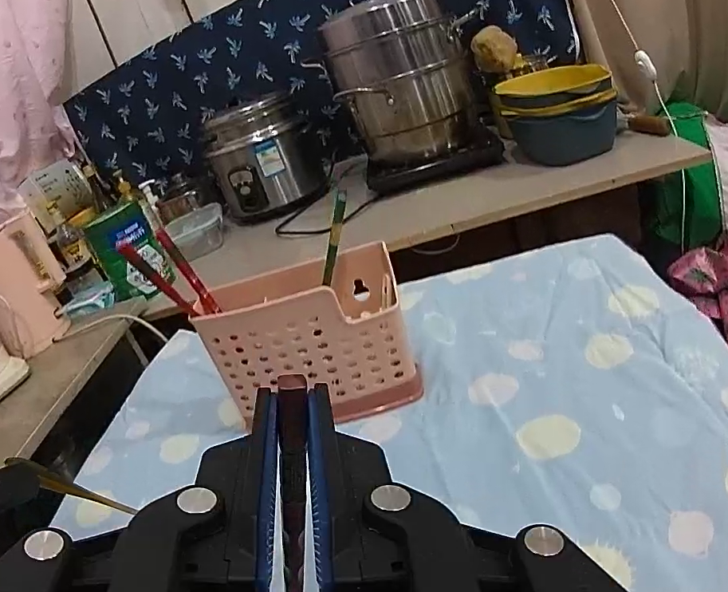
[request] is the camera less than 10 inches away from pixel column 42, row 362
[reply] No
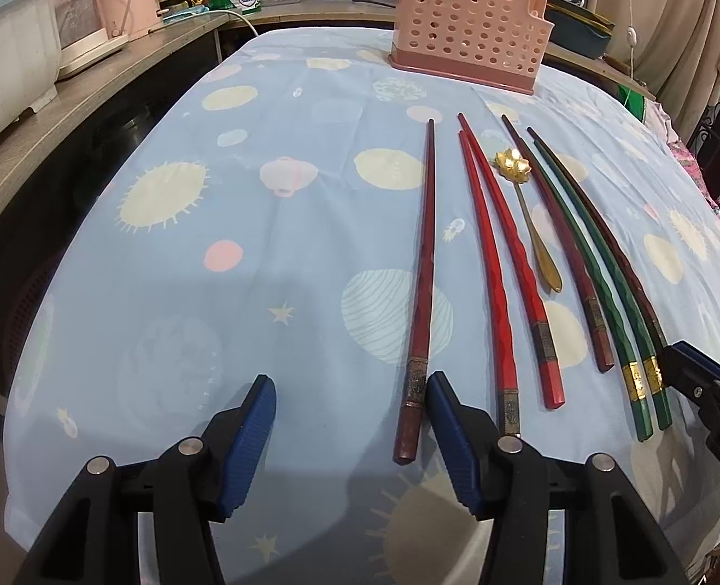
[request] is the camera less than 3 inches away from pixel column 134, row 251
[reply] No
